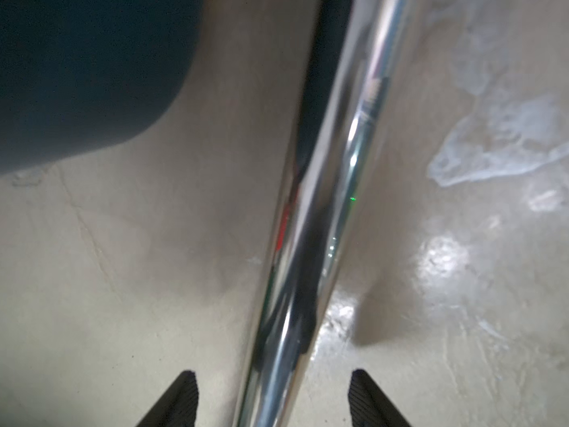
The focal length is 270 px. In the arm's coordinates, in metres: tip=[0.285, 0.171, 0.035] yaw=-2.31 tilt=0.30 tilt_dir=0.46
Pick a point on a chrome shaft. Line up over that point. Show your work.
Chrome shaft: at (348, 149)
Going straight down, the gripper lands at: (283, 361)
Gap right in the image: about 0.017 m
Gap up in the image: about 0.075 m
Image right, in the arm's axes = (cos(yaw), sin(yaw)) = (cos(-2.31), sin(-2.31)) = (-0.674, -0.739)
Image up, in the arm's axes = (-sin(yaw), cos(yaw)) = (0.739, -0.674)
Move = gap right * image right + gap up * image up = 0.017 * (-0.674, -0.739) + 0.075 * (0.739, -0.674) = (0.044, -0.063) m
Target = tip + move = (0.285, 0.171) + (0.044, -0.063) = (0.329, 0.108) m
Distance to move = sqrt(0.044^2 + (-0.063)^2) = 0.077 m
Lined up before moving (within 0.02 m)? 0.077 >= 0.02, so no
